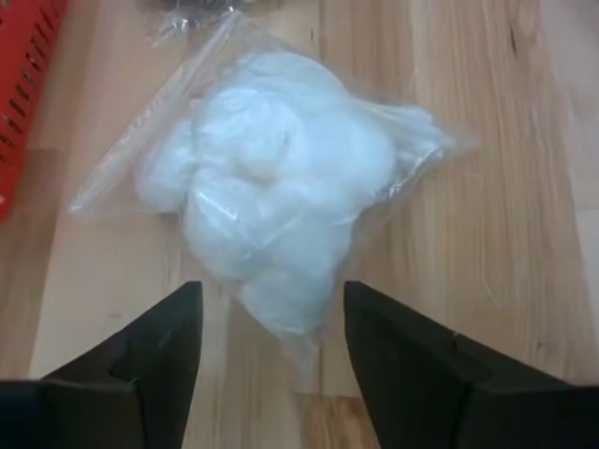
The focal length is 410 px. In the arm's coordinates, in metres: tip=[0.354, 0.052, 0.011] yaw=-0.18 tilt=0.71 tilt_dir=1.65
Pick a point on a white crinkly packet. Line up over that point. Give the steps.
White crinkly packet: pixel (271, 237)
Spot straight below the gripper: (279, 298)
Error right in the image: about -0.002 m
Error up in the image: about 0.016 m
Image right, in the arm's axes = (cos(yaw), sin(yaw)) = (cos(-0.18), sin(-0.18)) = (0.984, -0.179)
Image up, in the arm's axes = (-sin(yaw), cos(yaw)) = (0.179, 0.984)
Move = error right * image right + error up * image up = -0.002 * (0.984, -0.179) + 0.016 * (0.179, 0.984) = (0.001, 0.016) m
Goal = tip + move = (0.354, 0.052) + (0.001, 0.016) = (0.355, 0.068) m
Distance to move = sqrt(0.001^2 + 0.016^2) = 0.016 m
Lined up before the move (within 0.02 m)? 0.016 < 0.02, so yes
